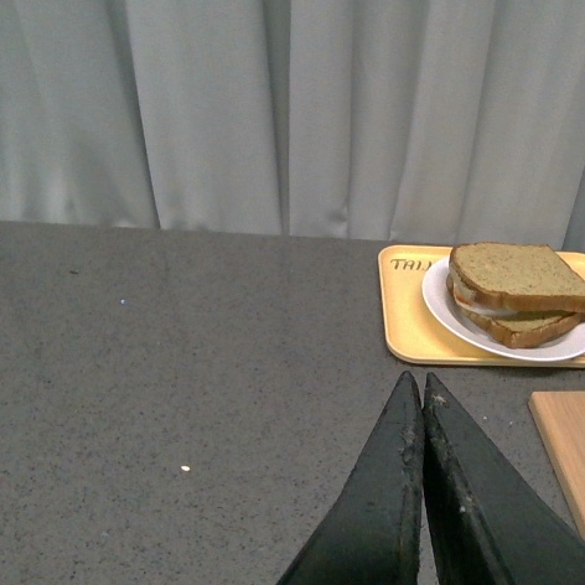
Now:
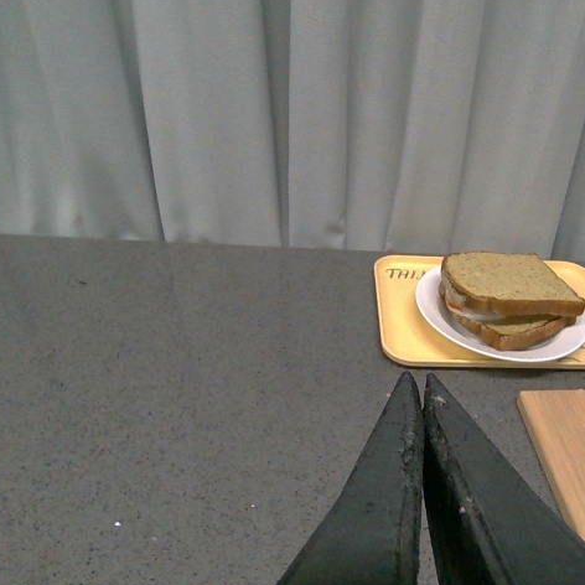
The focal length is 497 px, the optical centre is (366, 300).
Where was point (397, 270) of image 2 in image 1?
[402, 261]
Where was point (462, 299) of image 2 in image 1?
[472, 293]
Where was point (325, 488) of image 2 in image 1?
[326, 496]
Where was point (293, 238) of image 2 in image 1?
[293, 226]
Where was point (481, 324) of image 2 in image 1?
[491, 319]
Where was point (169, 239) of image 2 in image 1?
[164, 227]
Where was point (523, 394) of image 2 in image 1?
[535, 395]
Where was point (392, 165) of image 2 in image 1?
[398, 151]
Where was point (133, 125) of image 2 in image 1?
[126, 107]
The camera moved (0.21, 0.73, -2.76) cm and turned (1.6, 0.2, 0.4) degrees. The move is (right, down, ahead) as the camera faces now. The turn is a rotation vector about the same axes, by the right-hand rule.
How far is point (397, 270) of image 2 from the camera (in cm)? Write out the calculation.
In image 1: (402, 261)
Lens distortion: small
With the camera's turn undone = (402, 261) rotated by (-1.6, -0.2, -0.4) degrees = (400, 275)
Disparity in y = 275 - 270 = 5 px, too small to triangulate
Depth ≈ 70.1 cm
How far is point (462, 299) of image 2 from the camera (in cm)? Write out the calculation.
In image 1: (472, 293)
Lens distortion: small
With the camera's turn undone = (472, 293) rotated by (-1.6, -0.2, -0.4) degrees = (470, 306)
Disparity in x = 470 - 462 = 8 px, too small to triangulate
Depth ≈ 52.8 cm
